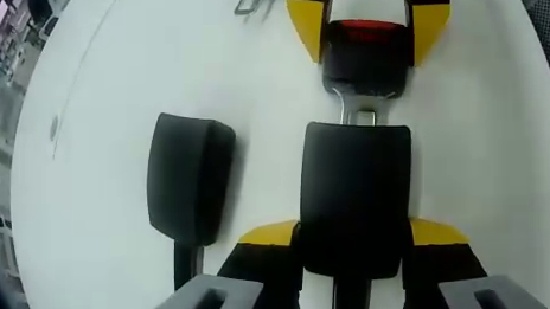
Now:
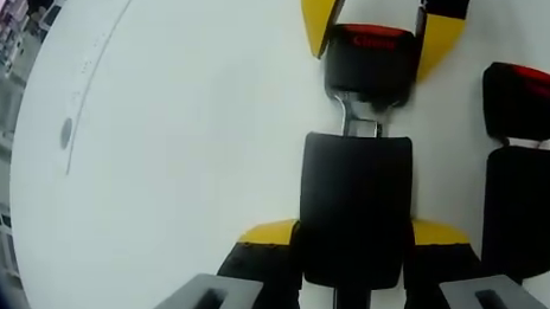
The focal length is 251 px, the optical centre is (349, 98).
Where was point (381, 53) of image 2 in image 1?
moved
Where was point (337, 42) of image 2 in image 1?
moved
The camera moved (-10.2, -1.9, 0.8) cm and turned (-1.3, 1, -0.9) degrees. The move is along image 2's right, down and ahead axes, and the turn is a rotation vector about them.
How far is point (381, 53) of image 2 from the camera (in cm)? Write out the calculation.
Same point in image 1: it moved, so can't triangulate
Depth by eye: about 13.3 cm
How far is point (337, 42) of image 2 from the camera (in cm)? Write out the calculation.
Same point in image 1: it moved, so can't triangulate
Depth by eye: about 13.6 cm
